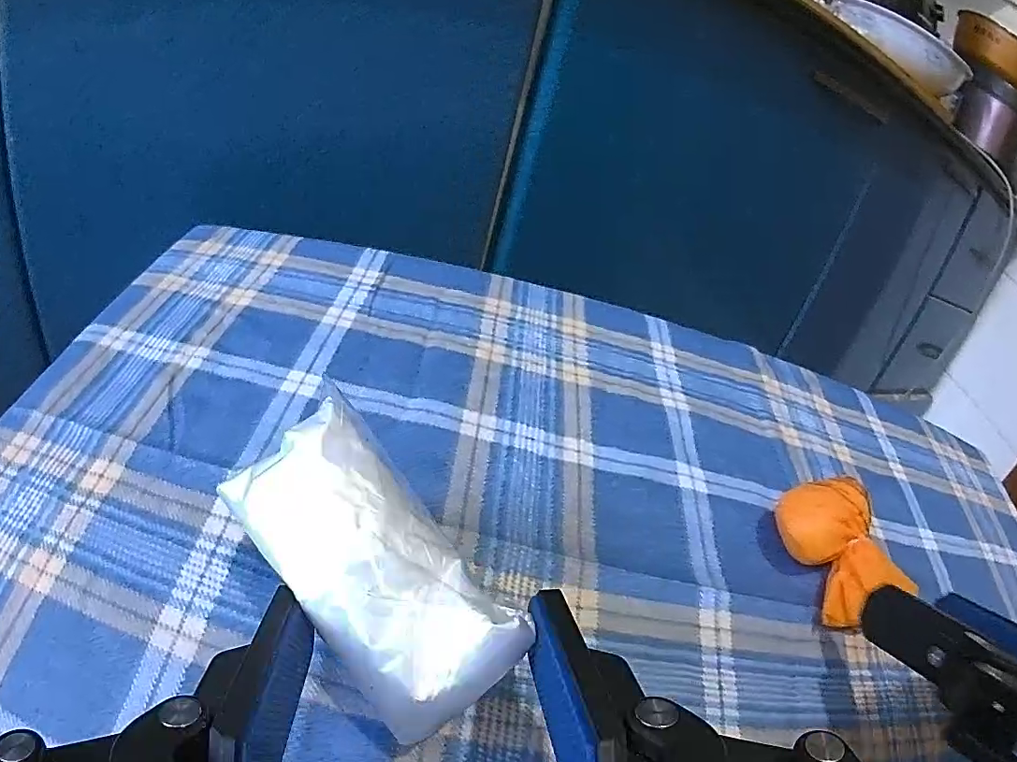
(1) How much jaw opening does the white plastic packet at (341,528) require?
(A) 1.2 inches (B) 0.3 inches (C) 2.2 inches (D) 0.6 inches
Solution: A
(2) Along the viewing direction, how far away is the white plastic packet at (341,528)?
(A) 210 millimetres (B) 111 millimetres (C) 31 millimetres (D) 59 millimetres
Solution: B
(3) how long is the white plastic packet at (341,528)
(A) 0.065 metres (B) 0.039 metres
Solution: A
